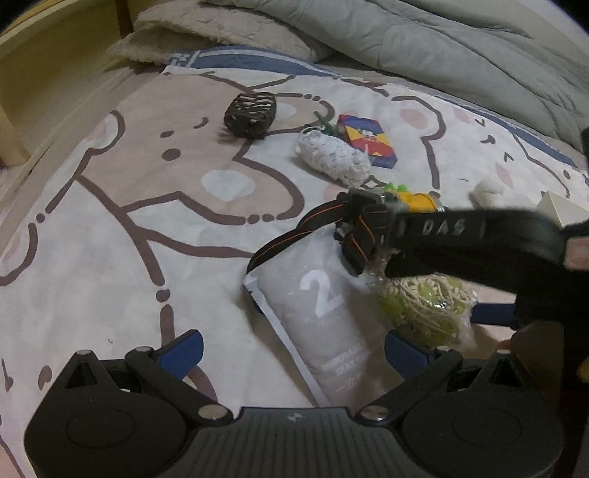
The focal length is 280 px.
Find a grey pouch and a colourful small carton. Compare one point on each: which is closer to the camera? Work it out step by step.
Grey pouch: pixel (324, 312), depth ≈ 17.0 cm
Colourful small carton: pixel (364, 135), depth ≈ 31.2 cm
Comparison: 17.0 < 31.2
Closer to the camera: grey pouch
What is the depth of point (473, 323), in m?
0.198
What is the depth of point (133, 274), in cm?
21.4
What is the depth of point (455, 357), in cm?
8.3
